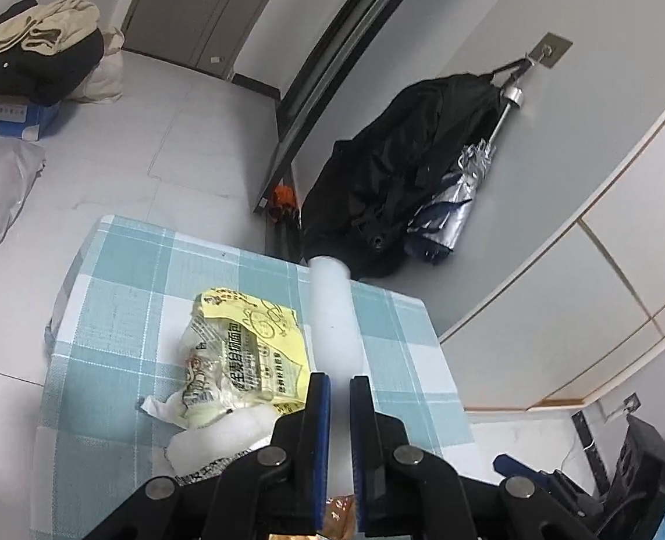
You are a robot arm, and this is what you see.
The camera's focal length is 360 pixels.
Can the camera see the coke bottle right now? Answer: No
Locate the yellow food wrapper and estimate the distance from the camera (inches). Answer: column 245, row 350, 11 inches
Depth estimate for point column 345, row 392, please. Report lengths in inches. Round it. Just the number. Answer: 4
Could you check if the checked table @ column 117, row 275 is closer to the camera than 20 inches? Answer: Yes
